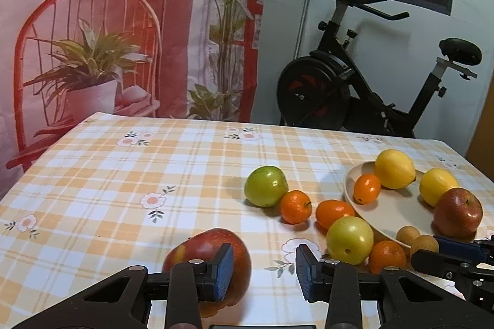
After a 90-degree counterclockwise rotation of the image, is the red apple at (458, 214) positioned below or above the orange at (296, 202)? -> above
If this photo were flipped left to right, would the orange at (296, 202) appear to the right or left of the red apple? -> right
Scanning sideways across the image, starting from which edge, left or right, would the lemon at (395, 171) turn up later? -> left
